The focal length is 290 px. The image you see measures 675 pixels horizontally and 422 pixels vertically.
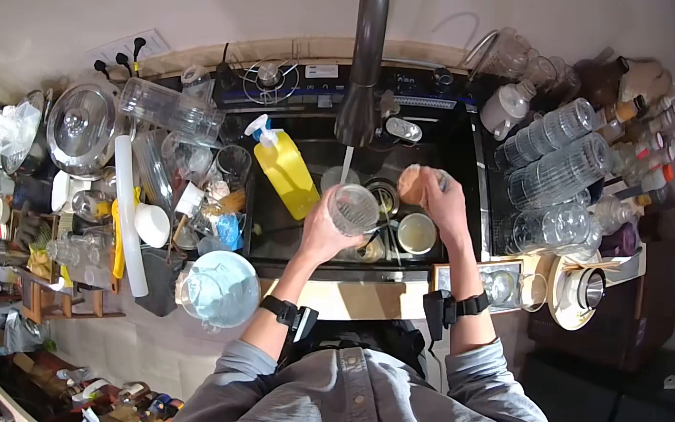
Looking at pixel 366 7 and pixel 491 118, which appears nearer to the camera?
pixel 366 7

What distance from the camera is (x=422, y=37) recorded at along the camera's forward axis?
1.768ft

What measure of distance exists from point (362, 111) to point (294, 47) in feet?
1.05

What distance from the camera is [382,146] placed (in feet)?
1.86

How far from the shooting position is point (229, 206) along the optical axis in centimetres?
59.0

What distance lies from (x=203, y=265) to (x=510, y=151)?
2.114ft

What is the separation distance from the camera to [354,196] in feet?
1.75

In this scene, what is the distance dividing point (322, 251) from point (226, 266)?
180 millimetres

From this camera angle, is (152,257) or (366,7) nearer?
(366,7)

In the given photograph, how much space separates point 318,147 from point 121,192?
0.58 metres

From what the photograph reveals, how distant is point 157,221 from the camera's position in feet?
1.49

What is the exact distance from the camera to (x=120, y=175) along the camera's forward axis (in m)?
0.44

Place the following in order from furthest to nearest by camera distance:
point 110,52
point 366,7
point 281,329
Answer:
point 110,52
point 281,329
point 366,7

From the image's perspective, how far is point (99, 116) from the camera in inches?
20.84

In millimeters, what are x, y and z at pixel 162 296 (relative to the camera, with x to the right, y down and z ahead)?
(-336, 173, 481)

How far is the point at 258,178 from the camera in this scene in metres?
0.79

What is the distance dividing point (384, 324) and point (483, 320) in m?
0.21

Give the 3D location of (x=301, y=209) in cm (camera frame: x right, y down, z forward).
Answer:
(-8.1, -0.4, 66.2)

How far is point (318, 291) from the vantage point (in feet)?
1.72

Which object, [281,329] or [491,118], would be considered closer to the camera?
[281,329]

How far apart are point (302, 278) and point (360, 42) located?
336 mm

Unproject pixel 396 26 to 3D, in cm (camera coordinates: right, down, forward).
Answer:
(13.5, -38.1, 51.6)

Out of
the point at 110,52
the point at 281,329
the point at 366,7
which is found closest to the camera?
the point at 366,7
